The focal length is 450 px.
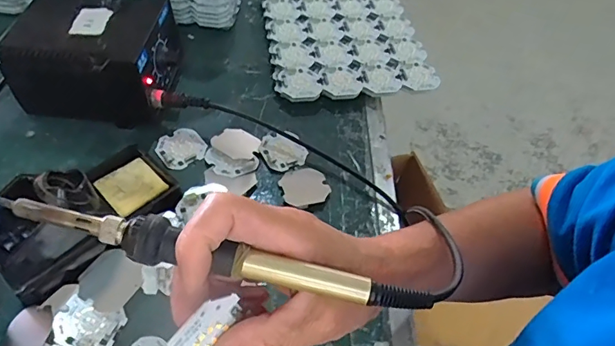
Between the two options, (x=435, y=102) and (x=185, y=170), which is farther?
(x=435, y=102)

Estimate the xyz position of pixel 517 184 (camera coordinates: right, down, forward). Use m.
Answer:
(0.681, 0.038, 1.496)

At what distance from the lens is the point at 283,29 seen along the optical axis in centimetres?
56.7

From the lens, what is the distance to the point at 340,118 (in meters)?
0.516

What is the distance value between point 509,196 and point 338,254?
193mm

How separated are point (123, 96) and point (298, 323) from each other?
323mm

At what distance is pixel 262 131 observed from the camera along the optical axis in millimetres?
482

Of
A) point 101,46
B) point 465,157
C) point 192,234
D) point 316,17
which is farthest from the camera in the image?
point 465,157

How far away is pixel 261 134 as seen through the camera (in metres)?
0.483

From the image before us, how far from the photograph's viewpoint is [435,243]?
286 millimetres

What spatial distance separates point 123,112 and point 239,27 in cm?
21.1

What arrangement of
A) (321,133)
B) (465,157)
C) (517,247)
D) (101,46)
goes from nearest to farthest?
(517,247) → (101,46) → (321,133) → (465,157)

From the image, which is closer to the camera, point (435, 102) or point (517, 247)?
point (517, 247)

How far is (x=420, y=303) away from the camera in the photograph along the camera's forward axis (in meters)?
0.217

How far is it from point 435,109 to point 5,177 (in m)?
1.411

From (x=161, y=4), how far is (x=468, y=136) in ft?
4.358

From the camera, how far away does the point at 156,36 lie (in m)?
0.452

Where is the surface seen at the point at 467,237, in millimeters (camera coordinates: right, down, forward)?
(112, 45, 322)

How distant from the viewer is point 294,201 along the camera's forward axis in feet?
1.426

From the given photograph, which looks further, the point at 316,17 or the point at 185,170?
the point at 316,17

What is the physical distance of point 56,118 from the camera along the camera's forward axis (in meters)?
0.471

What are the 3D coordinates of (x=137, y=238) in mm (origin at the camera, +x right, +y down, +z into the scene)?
(-77, 29, 203)

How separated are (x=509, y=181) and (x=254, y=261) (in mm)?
1453
